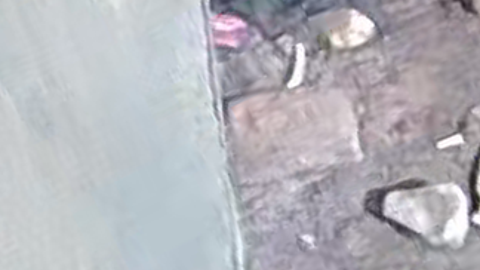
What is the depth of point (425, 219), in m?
1.098
